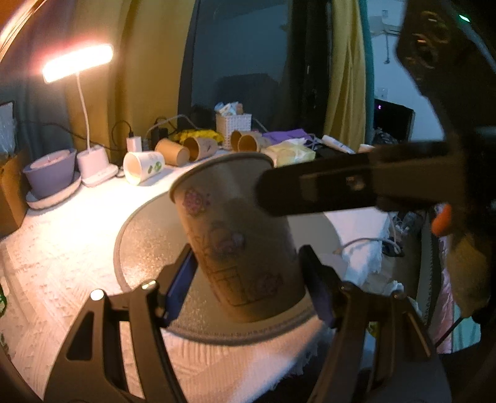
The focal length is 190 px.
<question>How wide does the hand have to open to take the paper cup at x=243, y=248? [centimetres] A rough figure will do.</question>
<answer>approximately 5 centimetres</answer>
